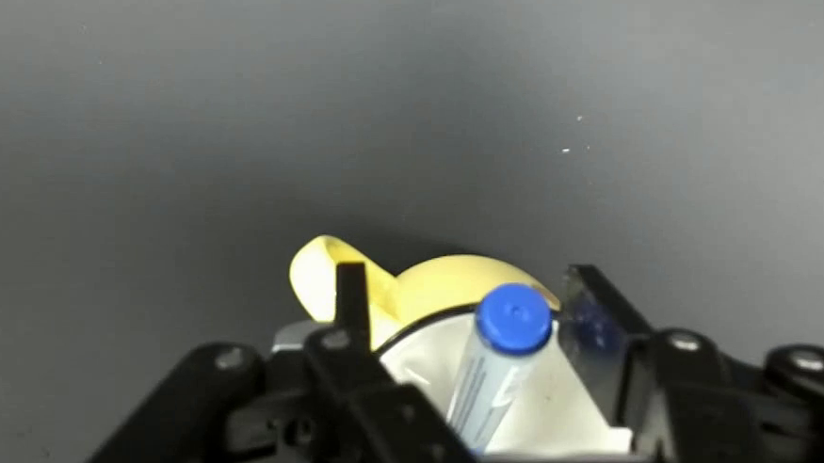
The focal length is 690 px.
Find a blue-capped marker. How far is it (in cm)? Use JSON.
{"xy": [510, 336], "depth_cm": 16.3}
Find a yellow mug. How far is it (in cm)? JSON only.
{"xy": [447, 281], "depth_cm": 24.1}
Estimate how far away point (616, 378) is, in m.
0.136
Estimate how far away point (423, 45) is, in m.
0.259
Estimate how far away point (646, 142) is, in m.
0.261
